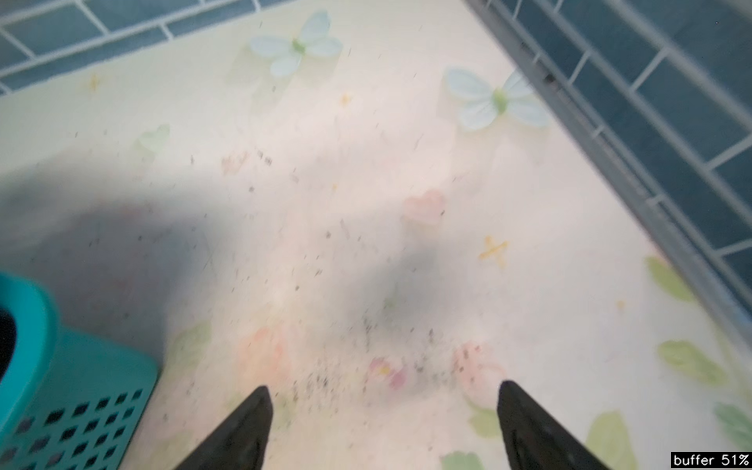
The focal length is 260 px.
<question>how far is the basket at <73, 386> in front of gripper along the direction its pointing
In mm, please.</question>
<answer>33</answer>
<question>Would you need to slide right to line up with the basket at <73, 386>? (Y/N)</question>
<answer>N.</answer>
